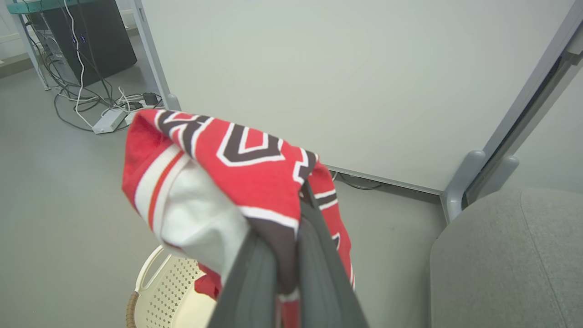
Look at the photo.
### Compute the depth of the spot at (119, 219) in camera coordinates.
The camera sees the spot at (119, 219) at a depth of 67.0 centimeters.

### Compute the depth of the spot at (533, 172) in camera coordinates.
The camera sees the spot at (533, 172) at a depth of 53.1 centimeters.

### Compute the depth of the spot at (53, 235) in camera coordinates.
The camera sees the spot at (53, 235) at a depth of 62.3 centimeters.

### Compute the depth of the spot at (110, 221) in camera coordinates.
The camera sees the spot at (110, 221) at a depth of 66.5 centimeters.

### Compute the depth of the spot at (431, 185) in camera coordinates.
The camera sees the spot at (431, 185) at a depth of 66.0 centimeters.

